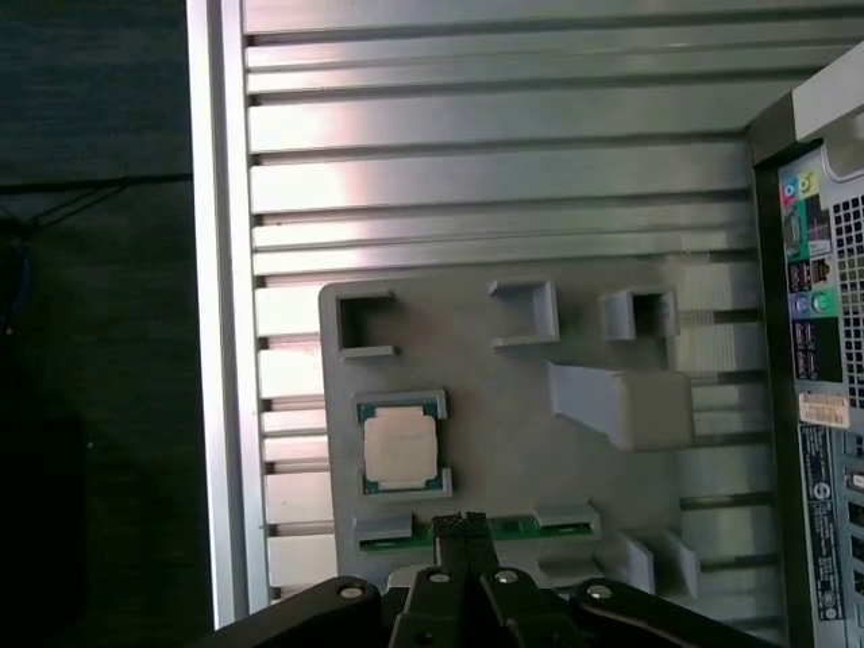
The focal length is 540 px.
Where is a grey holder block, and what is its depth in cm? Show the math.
Pixel: (640, 408)
Edge pixels: (618, 446), (622, 370)
Apparent span = √((622 - 618)² + (446 - 370)²) = 76 px
Actual span ≈ 2.9 cm
Depth = focal length × actual span / apparent span = 540 × 2.9 / 76 = 20.6 cm
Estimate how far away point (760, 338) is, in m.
0.344
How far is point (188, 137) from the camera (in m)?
1.210
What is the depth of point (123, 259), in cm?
119.8
